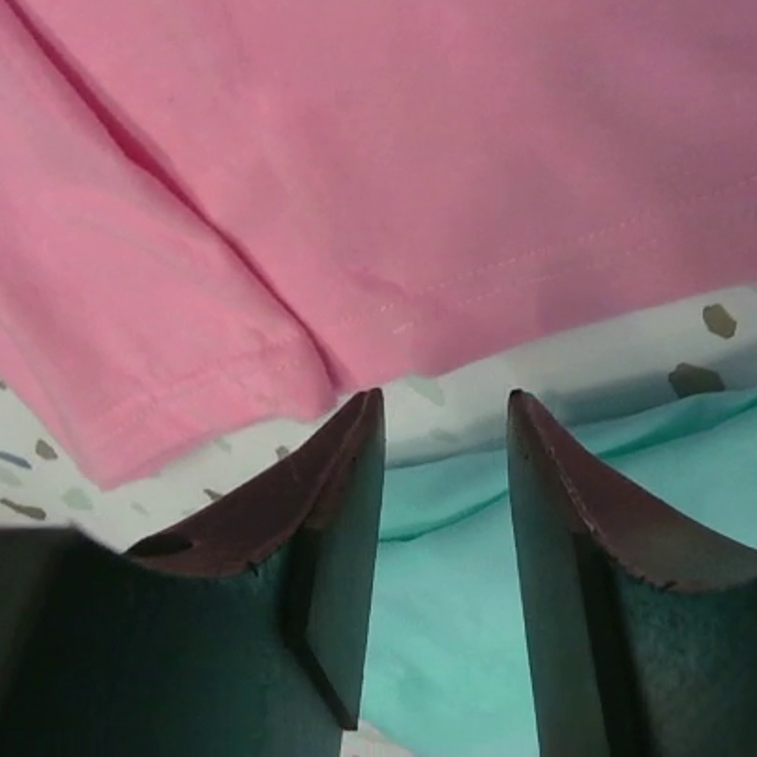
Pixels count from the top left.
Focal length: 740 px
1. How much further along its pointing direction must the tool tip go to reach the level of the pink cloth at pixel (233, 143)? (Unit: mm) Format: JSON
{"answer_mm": 51}
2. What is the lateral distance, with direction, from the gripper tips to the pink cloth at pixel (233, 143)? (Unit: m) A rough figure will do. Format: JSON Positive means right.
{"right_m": -0.05}
